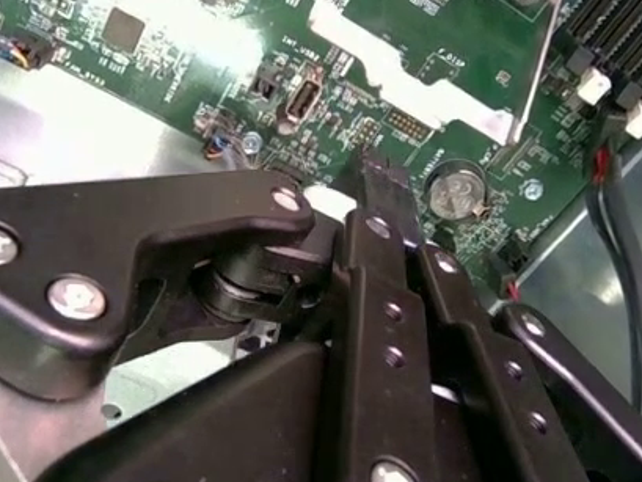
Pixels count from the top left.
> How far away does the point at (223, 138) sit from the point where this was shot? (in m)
0.197 m.
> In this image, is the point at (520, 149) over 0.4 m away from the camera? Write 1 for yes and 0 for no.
0
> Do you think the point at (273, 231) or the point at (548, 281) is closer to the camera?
The point at (273, 231).
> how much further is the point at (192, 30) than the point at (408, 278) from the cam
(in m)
0.067 m.
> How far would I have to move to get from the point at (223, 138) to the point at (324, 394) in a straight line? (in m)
0.131 m.
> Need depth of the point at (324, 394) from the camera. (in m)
0.081 m.
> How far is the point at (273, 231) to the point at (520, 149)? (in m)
0.137 m.
